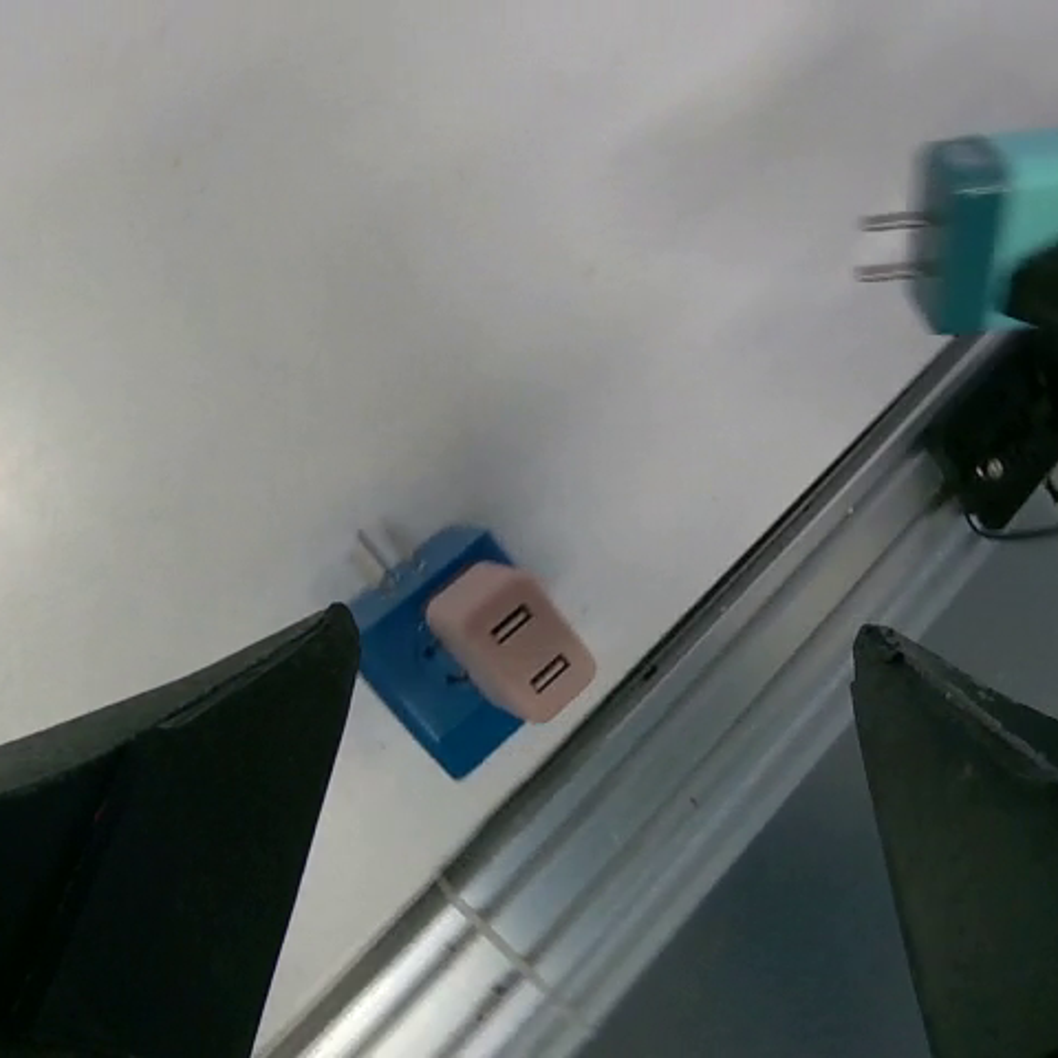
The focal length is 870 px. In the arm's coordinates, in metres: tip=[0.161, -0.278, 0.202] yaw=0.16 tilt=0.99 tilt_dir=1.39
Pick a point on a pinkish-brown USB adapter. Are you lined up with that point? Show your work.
Pinkish-brown USB adapter: pixel (497, 618)
Going straight down, the gripper lands at: (460, 607)
Error right in the image ≈ 0.009 m
Error up in the image ≈ -0.002 m
Image right, in the arm's axes = (cos(yaw), sin(yaw)) = (cos(0.16), sin(0.16)) = (0.987, 0.159)
Image up, in the arm's axes = (-sin(yaw), cos(yaw)) = (-0.159, 0.987)
Move = error right × image right + error up × image up = 0.009 × (0.987, 0.159) + (-0.002) × (-0.159, 0.987) = (0.009, -0.001) m
Target = tip + move = (0.161, -0.278) + (0.009, -0.001) = (0.170, -0.279) m
Length of the move = √(0.009² + (-0.001)²) = 0.009 m
Lined up (within 0.02 m)? 0.009 < 0.02, so yes
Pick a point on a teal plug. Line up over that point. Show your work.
Teal plug: pixel (1006, 197)
Going straight down, the gripper lands at: (460, 607)
Error right in the image ≈ 0.089 m
Error up in the image ≈ 0.093 m
Image right, in the arm's axes = (cos(yaw), sin(yaw)) = (cos(0.16), sin(0.16)) = (0.987, 0.159)
Image up, in the arm's axes = (-sin(yaw), cos(yaw)) = (-0.159, 0.987)
Move = error right × image right + error up × image up = 0.089 × (0.987, 0.159) + 0.093 × (-0.159, 0.987) = (0.073, 0.106) m
Target = tip + move = (0.161, -0.278) + (0.073, 0.106) = (0.234, -0.172) m
Length of the move = √(0.073² + 0.106²) = 0.129 m
Lined up before moving (within 0.02 m)? 0.129 ≥ 0.02, so no
